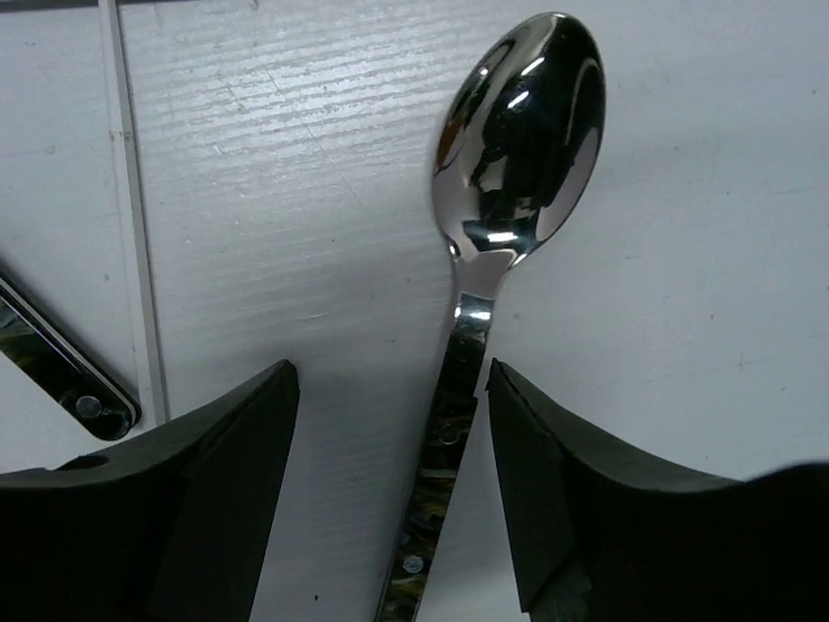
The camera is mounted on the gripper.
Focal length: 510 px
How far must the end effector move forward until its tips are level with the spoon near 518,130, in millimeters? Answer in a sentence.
Depth-wise, along the approach, the spoon near 518,130 lies in front of the fingers by 34 mm.
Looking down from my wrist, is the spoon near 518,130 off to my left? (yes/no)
no
